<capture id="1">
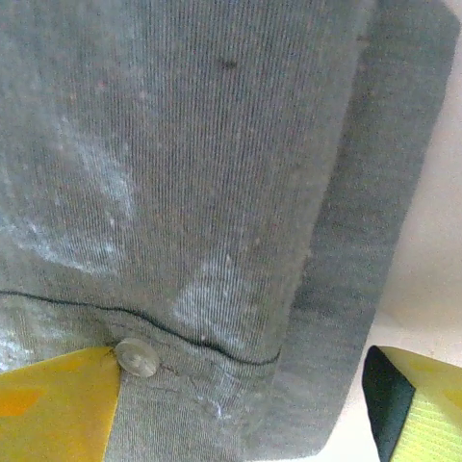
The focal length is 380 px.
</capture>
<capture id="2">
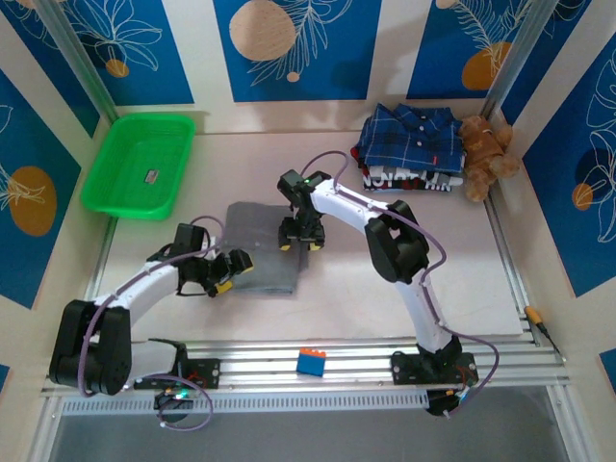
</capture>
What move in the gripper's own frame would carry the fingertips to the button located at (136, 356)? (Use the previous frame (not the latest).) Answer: left 3cm, then up 0cm, then forward 0cm
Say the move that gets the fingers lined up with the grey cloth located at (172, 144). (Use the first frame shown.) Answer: left 1cm, then up 6cm
